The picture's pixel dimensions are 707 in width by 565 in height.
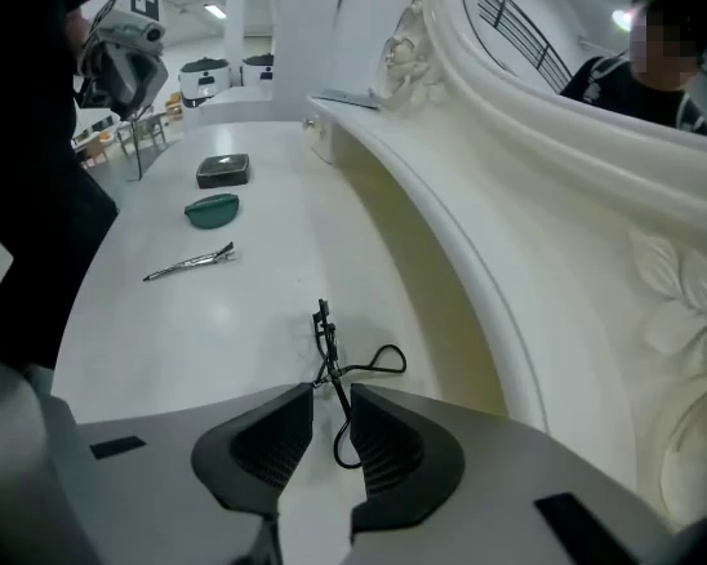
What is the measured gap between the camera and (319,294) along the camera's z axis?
0.497 ft

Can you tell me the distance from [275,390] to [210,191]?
9.62 inches

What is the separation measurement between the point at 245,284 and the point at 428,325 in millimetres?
153

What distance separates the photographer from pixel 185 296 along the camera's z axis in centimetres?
12.3

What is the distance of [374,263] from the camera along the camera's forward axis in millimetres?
183

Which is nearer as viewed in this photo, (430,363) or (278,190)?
(430,363)

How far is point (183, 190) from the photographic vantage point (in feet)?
0.631

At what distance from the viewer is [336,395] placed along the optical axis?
11.3 centimetres

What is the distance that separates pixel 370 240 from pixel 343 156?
18.8cm

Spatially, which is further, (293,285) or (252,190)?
(252,190)

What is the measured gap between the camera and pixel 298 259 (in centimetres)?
16.7

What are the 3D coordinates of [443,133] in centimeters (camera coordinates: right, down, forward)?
(11.6, -18.7, 20.3)

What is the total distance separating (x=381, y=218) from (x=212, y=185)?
0.218 meters

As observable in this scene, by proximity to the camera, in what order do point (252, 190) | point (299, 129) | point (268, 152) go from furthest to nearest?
point (299, 129), point (268, 152), point (252, 190)

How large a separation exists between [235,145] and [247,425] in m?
0.438

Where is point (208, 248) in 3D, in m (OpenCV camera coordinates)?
(-0.133, -0.033, 0.152)

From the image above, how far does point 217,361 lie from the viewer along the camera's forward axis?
105 mm

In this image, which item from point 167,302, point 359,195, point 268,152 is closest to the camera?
point 167,302

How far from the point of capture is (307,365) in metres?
0.119

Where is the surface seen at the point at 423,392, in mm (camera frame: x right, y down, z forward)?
(51, 78, 124)

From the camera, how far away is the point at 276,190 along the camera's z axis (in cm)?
22.1

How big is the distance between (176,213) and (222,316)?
0.158 meters
